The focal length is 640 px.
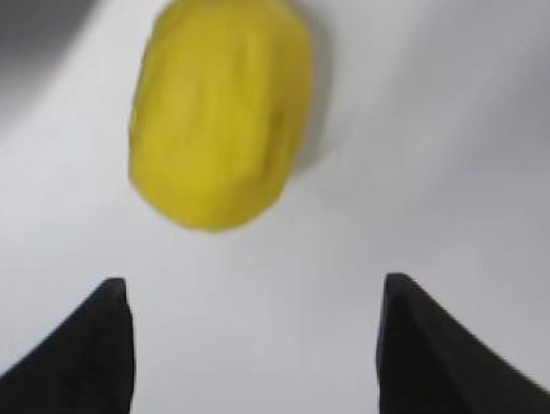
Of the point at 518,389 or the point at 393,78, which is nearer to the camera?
the point at 518,389

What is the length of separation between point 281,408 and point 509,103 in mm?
135

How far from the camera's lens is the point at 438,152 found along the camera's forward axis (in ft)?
0.653

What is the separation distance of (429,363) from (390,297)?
0.019 m

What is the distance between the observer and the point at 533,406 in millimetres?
78

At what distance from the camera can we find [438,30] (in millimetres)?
188

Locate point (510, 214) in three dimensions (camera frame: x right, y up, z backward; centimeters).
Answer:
(7.3, -0.2, -20.1)

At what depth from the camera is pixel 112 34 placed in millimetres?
206

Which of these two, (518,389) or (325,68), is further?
(325,68)

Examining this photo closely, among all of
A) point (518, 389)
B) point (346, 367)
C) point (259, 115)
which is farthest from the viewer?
point (346, 367)

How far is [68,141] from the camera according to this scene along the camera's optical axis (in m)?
0.221

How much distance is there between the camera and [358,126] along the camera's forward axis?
20.1cm

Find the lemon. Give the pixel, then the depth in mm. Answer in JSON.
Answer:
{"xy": [221, 103], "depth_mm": 164}

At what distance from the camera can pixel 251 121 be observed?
167 mm

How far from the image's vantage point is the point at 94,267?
0.237 m

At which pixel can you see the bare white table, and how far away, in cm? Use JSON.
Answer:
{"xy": [512, 132], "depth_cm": 19.3}

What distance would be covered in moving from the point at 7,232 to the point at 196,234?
7.4 centimetres

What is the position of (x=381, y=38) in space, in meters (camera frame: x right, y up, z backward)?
(0.032, 0.050, -0.191)

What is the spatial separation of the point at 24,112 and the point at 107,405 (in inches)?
5.88
